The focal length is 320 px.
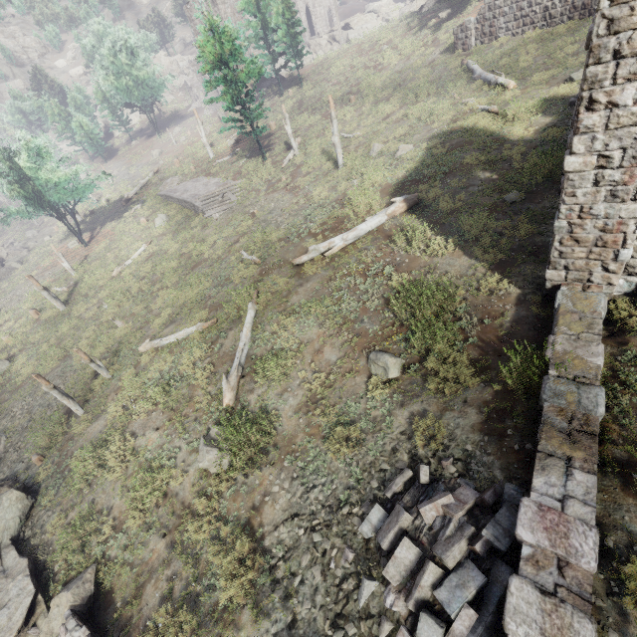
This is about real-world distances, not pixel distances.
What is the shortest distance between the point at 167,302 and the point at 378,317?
11965 mm

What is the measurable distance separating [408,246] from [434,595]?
9.35 m

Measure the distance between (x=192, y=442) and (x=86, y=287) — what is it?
65.9 feet

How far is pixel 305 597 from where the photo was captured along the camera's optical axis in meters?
5.80

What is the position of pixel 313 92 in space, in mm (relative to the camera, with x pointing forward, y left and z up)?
(32469, 558, 23083)

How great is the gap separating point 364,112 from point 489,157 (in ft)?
47.5

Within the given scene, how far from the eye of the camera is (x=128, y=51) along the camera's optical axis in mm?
46250

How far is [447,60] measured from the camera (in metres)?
22.5

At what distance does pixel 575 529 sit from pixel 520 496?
1053 millimetres

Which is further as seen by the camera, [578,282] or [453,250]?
[453,250]

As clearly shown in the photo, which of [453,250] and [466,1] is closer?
[453,250]

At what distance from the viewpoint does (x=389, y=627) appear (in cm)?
485

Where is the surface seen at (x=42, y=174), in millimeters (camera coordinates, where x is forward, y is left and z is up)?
(27062, 23468, 12220)

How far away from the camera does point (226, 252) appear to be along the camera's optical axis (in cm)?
1800

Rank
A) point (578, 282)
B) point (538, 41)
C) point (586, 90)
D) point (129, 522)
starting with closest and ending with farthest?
1. point (586, 90)
2. point (578, 282)
3. point (129, 522)
4. point (538, 41)

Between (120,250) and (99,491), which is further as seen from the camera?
(120,250)

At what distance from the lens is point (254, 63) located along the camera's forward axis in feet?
72.2

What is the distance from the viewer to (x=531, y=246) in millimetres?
9617

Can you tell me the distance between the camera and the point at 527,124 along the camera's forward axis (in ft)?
44.1

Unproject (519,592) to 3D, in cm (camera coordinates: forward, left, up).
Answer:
(409, -258, -352)

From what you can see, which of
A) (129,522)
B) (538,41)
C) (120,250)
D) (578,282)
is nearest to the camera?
(578,282)

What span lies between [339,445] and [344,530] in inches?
73.4

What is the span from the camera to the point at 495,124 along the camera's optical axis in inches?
565
